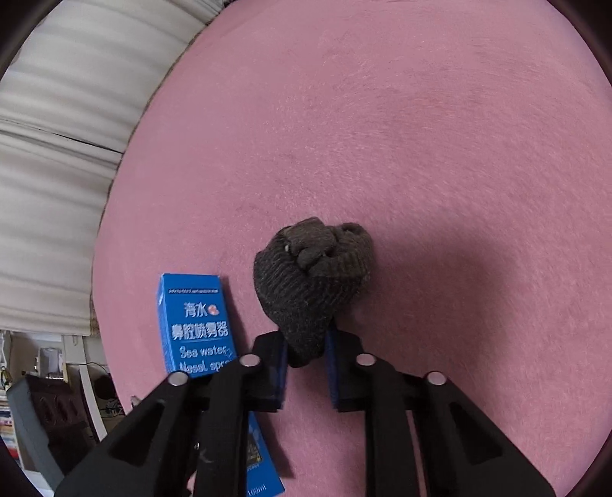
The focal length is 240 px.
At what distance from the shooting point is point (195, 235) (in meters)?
0.245

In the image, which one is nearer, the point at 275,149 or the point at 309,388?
the point at 309,388

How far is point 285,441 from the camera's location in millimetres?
143

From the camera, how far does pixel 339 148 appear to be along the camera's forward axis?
0.157m

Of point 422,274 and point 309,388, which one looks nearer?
point 422,274

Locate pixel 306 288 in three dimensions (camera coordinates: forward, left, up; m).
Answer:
(0.097, -0.001, -0.013)

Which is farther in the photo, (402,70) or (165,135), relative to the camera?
(165,135)

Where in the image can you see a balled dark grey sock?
(314, 275)

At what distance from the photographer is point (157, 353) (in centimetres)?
27.9

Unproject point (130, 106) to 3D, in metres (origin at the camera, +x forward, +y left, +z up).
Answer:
(0.877, 1.032, 0.893)

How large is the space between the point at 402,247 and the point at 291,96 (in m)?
0.184

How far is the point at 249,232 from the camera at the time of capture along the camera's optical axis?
0.635 feet

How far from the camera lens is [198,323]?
153mm

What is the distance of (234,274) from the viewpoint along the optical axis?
7.74 inches

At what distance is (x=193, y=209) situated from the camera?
257 mm

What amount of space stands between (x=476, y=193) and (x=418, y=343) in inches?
3.56

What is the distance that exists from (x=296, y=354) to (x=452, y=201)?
11.7 centimetres

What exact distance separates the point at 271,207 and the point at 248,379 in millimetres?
138
